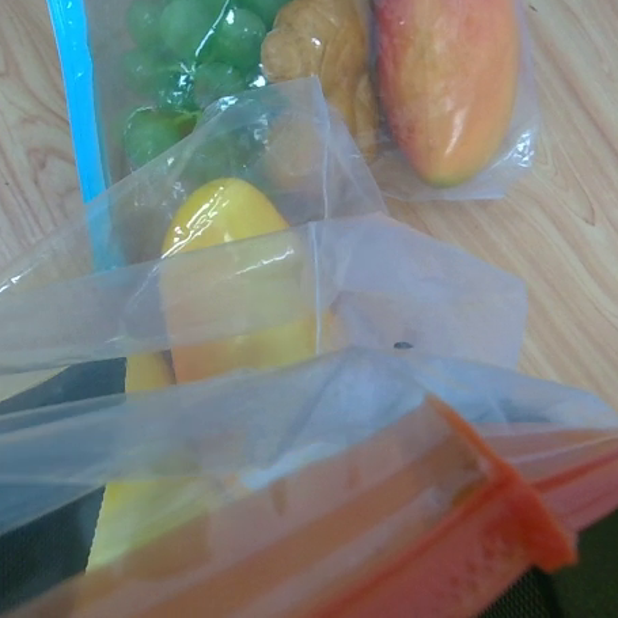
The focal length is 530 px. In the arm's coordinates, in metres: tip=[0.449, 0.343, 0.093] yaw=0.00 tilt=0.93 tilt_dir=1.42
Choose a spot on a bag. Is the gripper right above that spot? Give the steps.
Bag: at (428, 84)
Going straight down, the gripper lands at: (257, 361)
Error right in the picture ≈ 0.063 m
Error up in the picture ≈ 0.093 m
Picture right, in the arm's axes = (cos(yaw), sin(yaw)) = (cos(0.00), sin(0.00)) = (1.000, 0.000)
Picture up, in the arm's axes = (-sin(yaw), cos(yaw)) = (0.000, 1.000)
Move = error right · picture right + error up · picture up = 0.063 · (1.000, 0.000) + 0.093 · (0.000, 1.000) = (0.063, 0.093) m
Goal = tip + move = (0.449, 0.343) + (0.063, 0.093) = (0.512, 0.436) m
Length of the move = √(0.063² + 0.093²) = 0.112 m
Lined up (within 0.02 m)? 0.112 ≥ 0.02, so no
